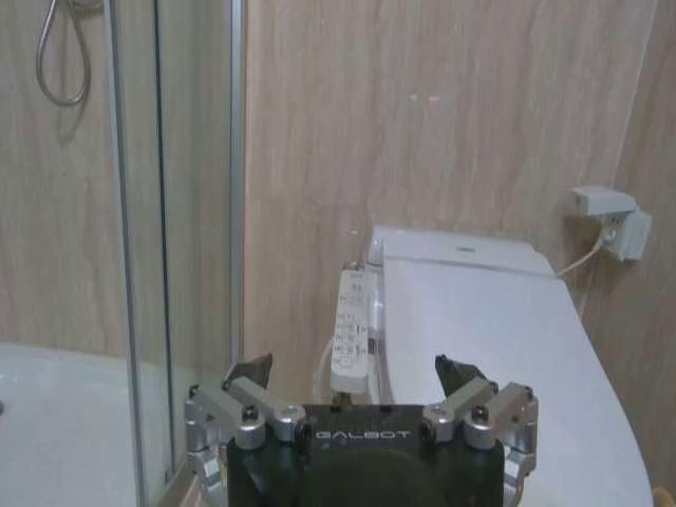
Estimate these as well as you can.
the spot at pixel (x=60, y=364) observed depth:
113.3 centimeters
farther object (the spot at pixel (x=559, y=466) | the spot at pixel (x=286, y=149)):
The spot at pixel (x=286, y=149)
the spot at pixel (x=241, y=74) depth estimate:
94.6 centimeters
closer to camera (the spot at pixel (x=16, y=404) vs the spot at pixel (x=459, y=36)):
The spot at pixel (x=459, y=36)
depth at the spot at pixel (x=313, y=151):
98.7 centimeters
